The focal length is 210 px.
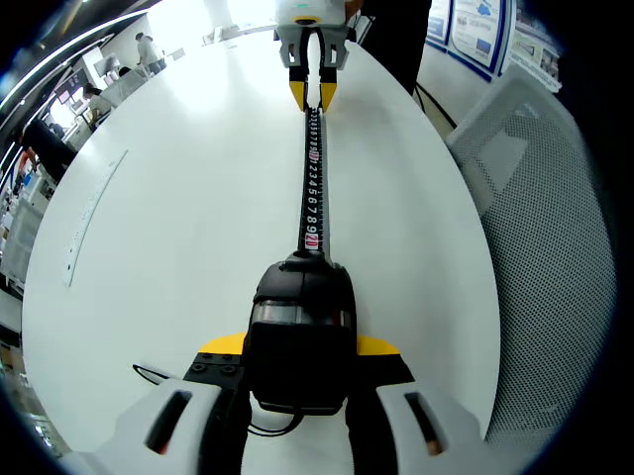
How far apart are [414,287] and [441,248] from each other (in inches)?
1.94

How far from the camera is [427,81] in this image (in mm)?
1608

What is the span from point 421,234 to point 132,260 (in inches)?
11.94

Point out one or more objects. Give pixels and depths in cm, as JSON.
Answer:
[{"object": "blade", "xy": [312, 189], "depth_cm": 18.5}, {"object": "tape measure", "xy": [300, 327], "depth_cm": 6.8}]

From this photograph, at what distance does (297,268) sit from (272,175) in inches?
5.93

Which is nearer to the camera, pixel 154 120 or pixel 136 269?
pixel 136 269

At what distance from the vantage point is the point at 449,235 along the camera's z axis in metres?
0.171

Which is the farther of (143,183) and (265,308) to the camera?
(143,183)

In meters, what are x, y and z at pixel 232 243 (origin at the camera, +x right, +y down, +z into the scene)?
(-0.067, 0.002, 0.176)

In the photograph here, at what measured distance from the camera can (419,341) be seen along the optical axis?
5.25 inches

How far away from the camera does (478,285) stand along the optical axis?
148 millimetres

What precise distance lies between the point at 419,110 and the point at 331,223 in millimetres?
287

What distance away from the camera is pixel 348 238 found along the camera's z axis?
17.4 centimetres

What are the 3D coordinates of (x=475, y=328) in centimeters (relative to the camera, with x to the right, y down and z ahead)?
(15.2, 7.9, 13.1)

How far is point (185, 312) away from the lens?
0.150 m

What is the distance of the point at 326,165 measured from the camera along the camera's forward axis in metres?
0.208

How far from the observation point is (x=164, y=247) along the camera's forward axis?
177 mm

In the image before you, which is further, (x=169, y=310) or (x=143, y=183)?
(x=143, y=183)
